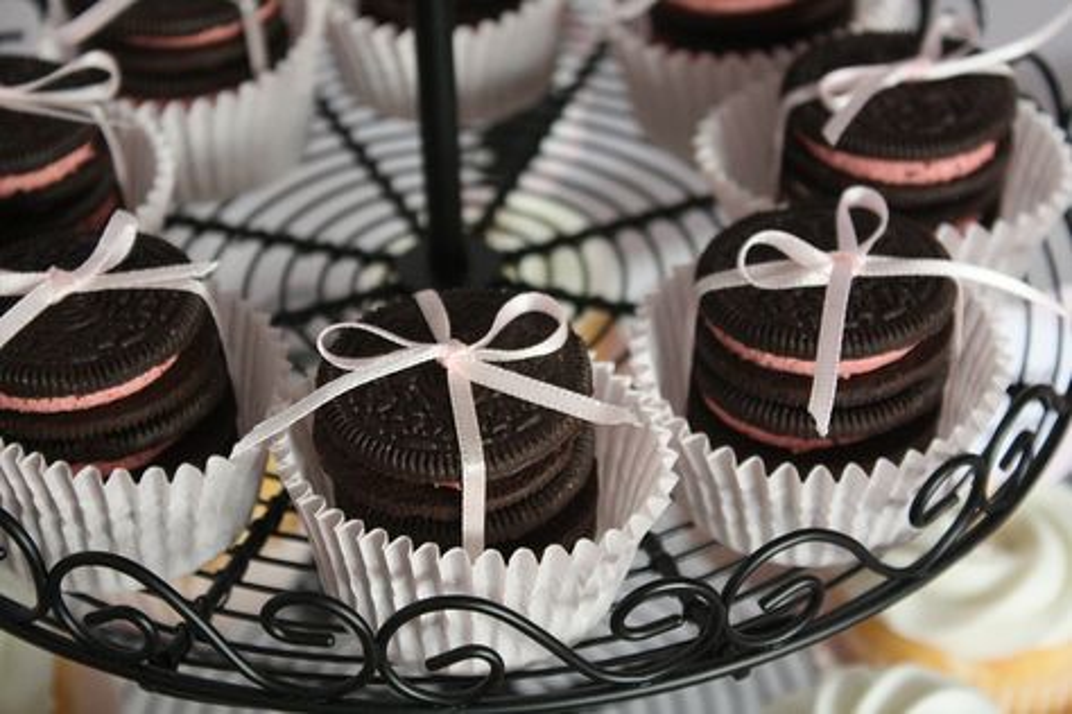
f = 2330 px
How far would I have to move to get from the cookie stack tied with ribbon at column 473, row 468 to the pink cream filling at column 806, row 364 in a straight line (cm)? Roughly is fine. Tell me briefly.
=> Straight line: 6 cm.
What's the z-distance of pixel column 867, row 331 from the camera (cm)? Roughly is fine. Tell me briefly.
=> Somewhere near 39 cm.
Estimate the true distance between pixel column 715, row 136 and the white ribbon bow at column 457, row 385. (in cm) Roughly is fine. Tell me briefly.
=> Best guess: 13 cm.
Estimate how far the curled wire decoration at column 154, row 642 lies from the oreo cookie at column 421, row 437 in the physical scene. (in cm) Roughly is fine. Tell me briefly.
=> Roughly 5 cm.
What's the camera's distance to the white cupcake liner at column 494, row 577 (cm)? Roughly is fine. Tell me briefly.
=> It's about 37 cm away.
Depth to the cookie stack tied with ribbon at column 473, row 468, please. (in cm) Roughly is fine. Tell me briefly.
=> Roughly 37 cm.
What distance separates the pink cream filling at column 806, row 364 from the camera (cm)? Roughly is fine. Tell me briefly.
=> It's roughly 39 cm from the lens.
